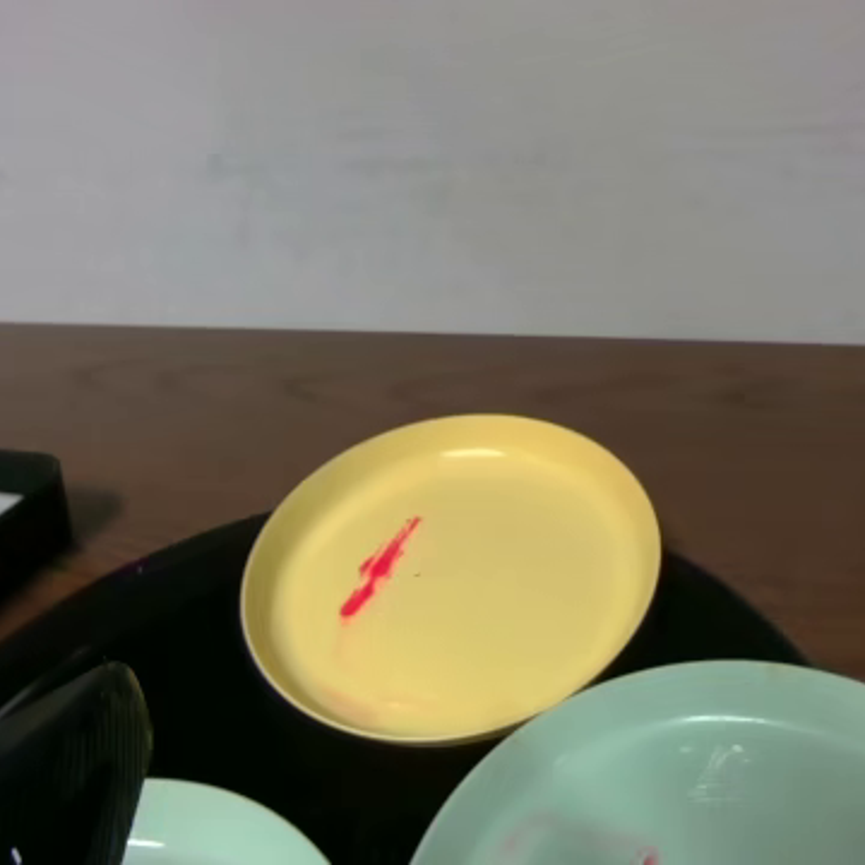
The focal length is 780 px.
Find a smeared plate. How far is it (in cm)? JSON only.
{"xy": [452, 575], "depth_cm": 34.6}
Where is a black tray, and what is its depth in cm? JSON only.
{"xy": [361, 791], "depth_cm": 26.7}
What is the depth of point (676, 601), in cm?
33.5
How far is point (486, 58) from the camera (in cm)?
51.2
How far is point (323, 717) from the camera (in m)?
0.284
